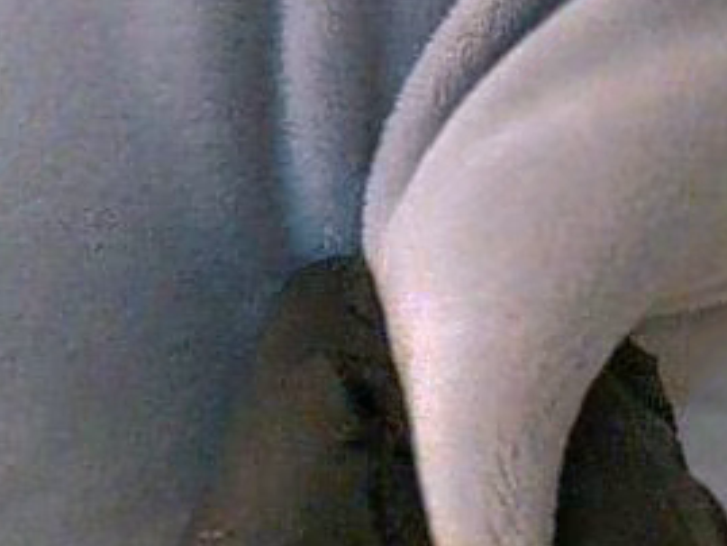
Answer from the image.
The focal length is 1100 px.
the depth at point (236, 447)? 6.8 cm.
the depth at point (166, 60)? 8.9 cm.
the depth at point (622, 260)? 7.0 cm.
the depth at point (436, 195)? 7.4 cm.
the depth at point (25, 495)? 8.5 cm.
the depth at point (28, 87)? 8.8 cm.
